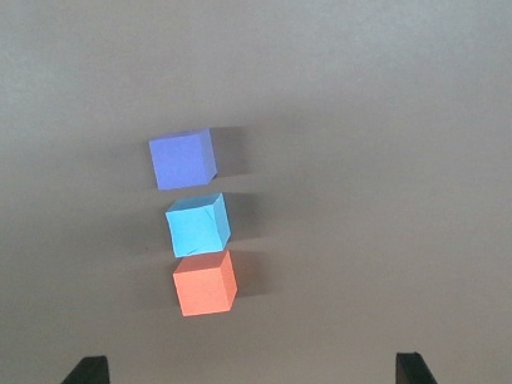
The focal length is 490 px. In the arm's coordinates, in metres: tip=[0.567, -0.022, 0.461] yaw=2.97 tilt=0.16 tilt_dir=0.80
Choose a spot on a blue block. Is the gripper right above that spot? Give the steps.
Blue block: pixel (197, 220)
Going straight down, the gripper lands at: (306, 142)
Gap right in the picture ≈ -0.128 m
Gap up in the picture ≈ -0.084 m
Picture right, in the arm's axes = (cos(yaw), sin(yaw)) = (cos(2.97), sin(2.97)) = (-0.985, 0.171)
Picture up, in the arm's axes = (-sin(yaw), cos(yaw)) = (-0.171, -0.985)
Move = gap right × picture right + gap up × picture up = -0.128 × (-0.985, 0.171) + (-0.084) × (-0.171, -0.985) = (0.140, 0.061) m
New position = tip + move = (0.567, -0.022) + (0.140, 0.061) = (0.707, 0.039) m
Length of the move = √(0.140² + 0.061²) = 0.153 m
Lined up (within 0.02 m)? 0.153 ≥ 0.02, so no
